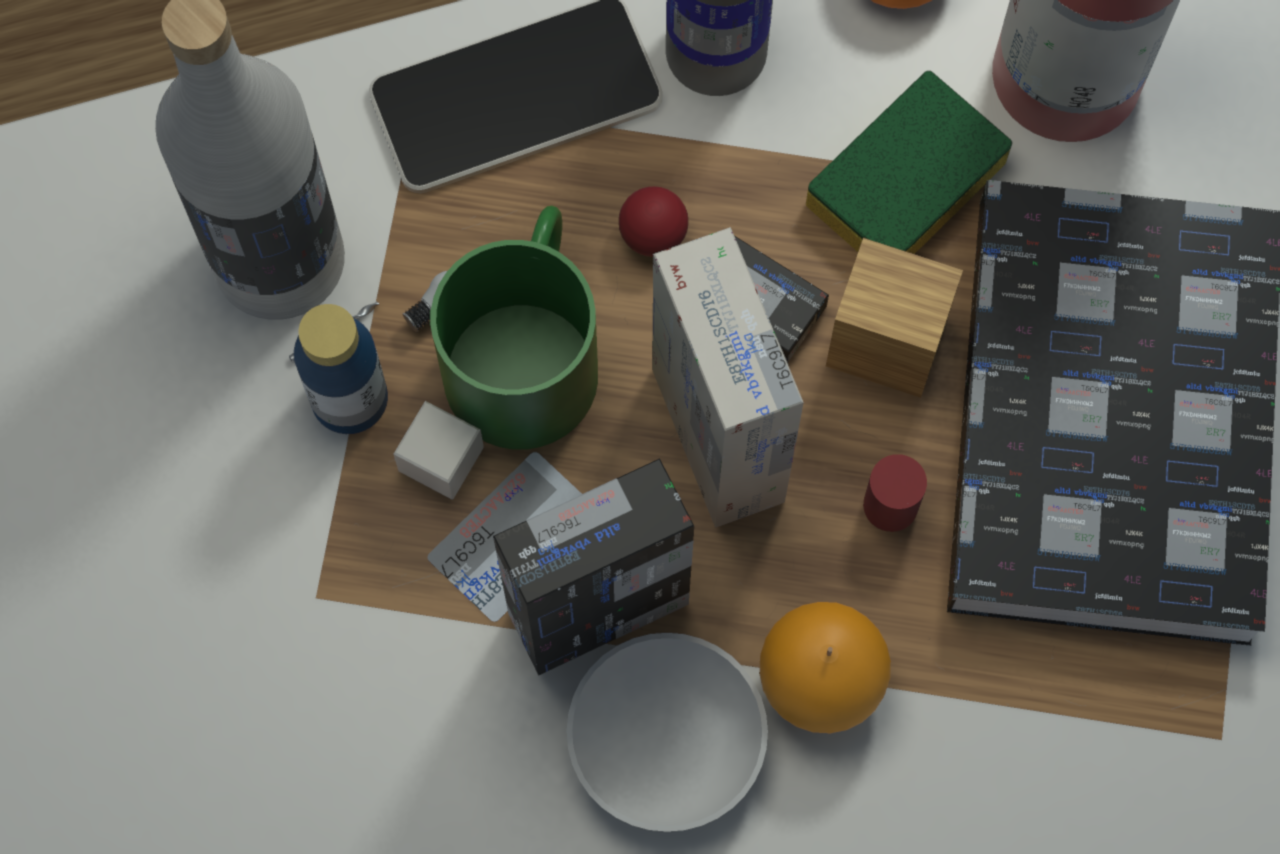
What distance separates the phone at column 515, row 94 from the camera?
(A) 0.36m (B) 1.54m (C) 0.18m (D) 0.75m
(B)
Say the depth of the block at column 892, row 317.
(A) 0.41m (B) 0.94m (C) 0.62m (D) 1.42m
(D)
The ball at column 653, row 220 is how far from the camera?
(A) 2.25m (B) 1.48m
(B)
